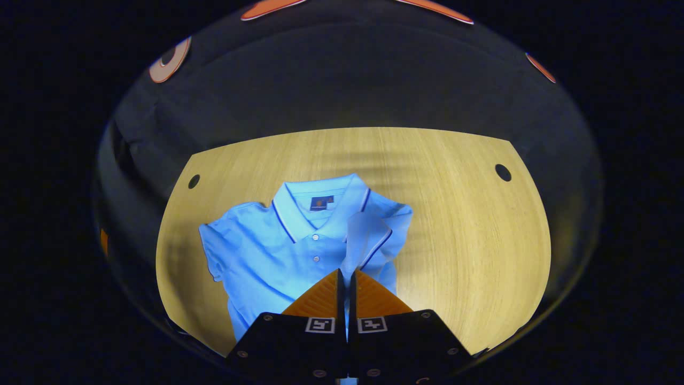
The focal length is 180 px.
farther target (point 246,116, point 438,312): Point 246,116.
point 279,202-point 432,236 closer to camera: Point 432,236.
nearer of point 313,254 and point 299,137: Point 313,254.
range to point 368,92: 28.7 cm.
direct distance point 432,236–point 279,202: 27.0 cm.
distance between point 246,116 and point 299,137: 15.8 cm.
